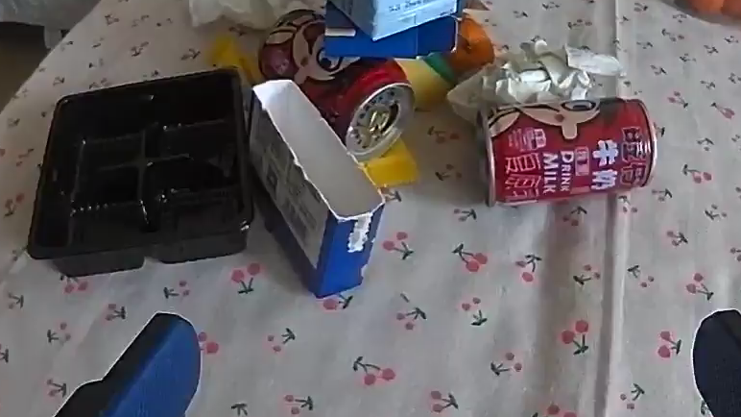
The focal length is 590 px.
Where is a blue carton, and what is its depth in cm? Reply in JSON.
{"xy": [313, 204], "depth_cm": 23.9}
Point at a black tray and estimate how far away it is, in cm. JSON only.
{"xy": [145, 170], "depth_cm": 27.3}
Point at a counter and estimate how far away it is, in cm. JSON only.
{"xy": [543, 338], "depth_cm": 25.8}
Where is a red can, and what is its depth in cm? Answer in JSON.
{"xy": [572, 151], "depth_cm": 28.2}
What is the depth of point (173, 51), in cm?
37.9
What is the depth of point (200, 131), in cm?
32.7
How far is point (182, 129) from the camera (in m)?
0.33
